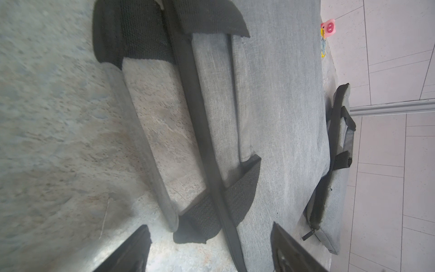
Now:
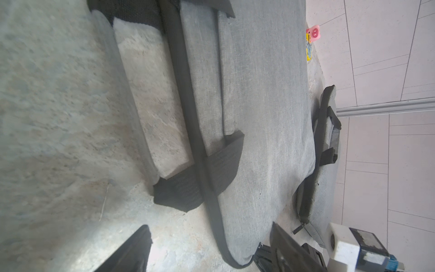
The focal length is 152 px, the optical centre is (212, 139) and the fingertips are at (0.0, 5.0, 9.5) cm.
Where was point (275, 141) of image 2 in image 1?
[291, 156]
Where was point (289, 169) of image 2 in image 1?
[305, 178]
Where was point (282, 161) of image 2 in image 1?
[298, 174]
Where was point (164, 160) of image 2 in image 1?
[170, 169]
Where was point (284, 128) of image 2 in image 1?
[300, 139]
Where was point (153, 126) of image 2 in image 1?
[158, 133]
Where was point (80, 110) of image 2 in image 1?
[77, 118]
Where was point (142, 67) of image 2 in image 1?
[146, 67]
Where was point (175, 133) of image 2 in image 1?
[182, 140]
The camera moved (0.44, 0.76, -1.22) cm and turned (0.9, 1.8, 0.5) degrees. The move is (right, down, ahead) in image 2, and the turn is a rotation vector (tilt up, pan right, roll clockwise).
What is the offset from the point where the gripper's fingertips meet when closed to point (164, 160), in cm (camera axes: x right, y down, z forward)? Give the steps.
Same point in image 1: (170, 169)
Lens distortion: small
With the camera's turn undone = (170, 169) rotated by (-0.9, -1.8, -0.5) degrees = (165, 172)
Parallax in y = 172 − 160 = 12 px
Pixels from centre = 172 − 139 = 33 px
Depth = (focal length × move down − pixels from centre × move ahead) / parallax = (152 × 0.76 − 33 × (-1.22)) / 12 = (115.52 − (-40.26)) / 12 = 155.78 / 12 = 13.0 cm
Right of the camera = (x − centre x) × depth / focal length = (164 − 212) × 13.0 / 152 = -4.1 cm
Down from the camera = (y − centre y) × depth / focal length = (160 − 139) × 13.0 / 152 = 1.8 cm
From the fingertips = (right, down, depth) − fingertips = (-4.1, 1.8, 13.0) − (0.0, 5.0, 9.5) = (-4.1, -3.2, 3.5) cm
If I closed now, would that point be between the fingertips? no
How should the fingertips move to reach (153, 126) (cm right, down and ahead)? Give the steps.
Same point in image 1: (158, 133)
Lens distortion: small, but non-square pixels can throw off triangulation
Estimated depth ≈ 11.5 cm
Right of the camera = (x − centre x) × depth / focal length = (153 − 212) × 11.5 / 152 = -4.5 cm
Down from the camera = (y − centre y) × depth / focal length = (126 − 139) × 11.5 / 152 = -1.0 cm
From the fingertips = (right, down, depth) − fingertips = (-4.5, -1.0, 11.5) − (0.0, 5.0, 9.5) = (-4.5, -6.0, 2.0) cm
If I closed now, would that point be between the fingertips? no
